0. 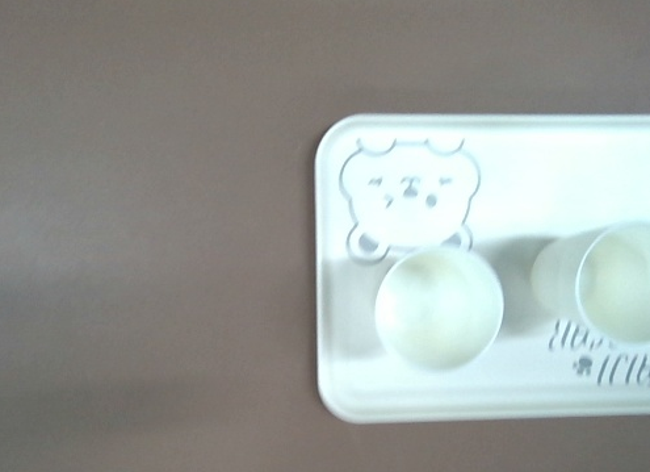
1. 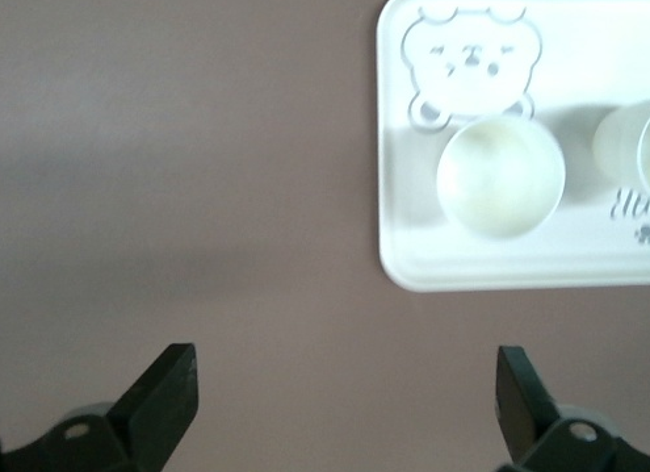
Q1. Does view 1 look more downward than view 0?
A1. yes

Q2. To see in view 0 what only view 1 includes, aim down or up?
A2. down

